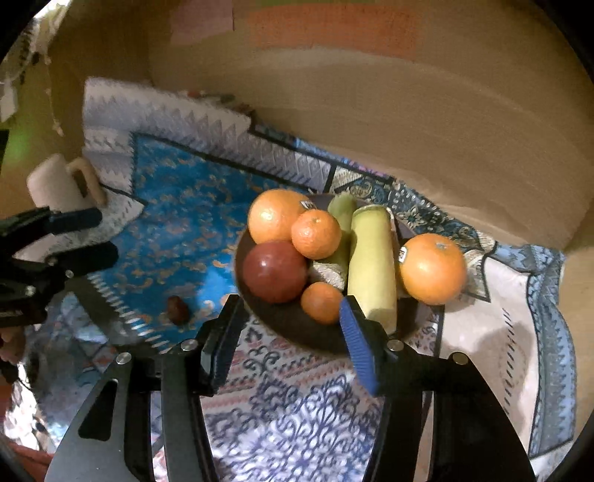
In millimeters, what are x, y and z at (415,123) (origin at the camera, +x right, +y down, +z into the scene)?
(143, -139, 206)

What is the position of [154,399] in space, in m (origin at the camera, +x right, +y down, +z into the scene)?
(-0.106, 0.120, 0.125)

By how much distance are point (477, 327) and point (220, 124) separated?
356 millimetres

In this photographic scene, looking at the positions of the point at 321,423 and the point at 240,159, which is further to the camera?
the point at 240,159

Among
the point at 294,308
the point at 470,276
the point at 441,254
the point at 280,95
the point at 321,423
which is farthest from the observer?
the point at 280,95

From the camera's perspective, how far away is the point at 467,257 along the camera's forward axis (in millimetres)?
235

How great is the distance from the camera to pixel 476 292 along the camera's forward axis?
0.646 ft

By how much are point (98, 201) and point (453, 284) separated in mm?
466

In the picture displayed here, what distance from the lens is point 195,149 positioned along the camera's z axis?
23.6 cm

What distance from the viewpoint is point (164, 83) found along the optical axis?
1.029ft

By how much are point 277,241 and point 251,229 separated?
39 mm

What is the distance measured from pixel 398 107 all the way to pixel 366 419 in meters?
0.30

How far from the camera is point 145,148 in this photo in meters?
0.23

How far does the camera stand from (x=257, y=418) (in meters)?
0.13

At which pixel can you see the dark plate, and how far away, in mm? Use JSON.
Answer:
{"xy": [297, 334], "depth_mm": 160}

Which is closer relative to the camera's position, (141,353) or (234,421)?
(234,421)

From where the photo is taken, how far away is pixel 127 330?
0.531ft

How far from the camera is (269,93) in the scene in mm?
264
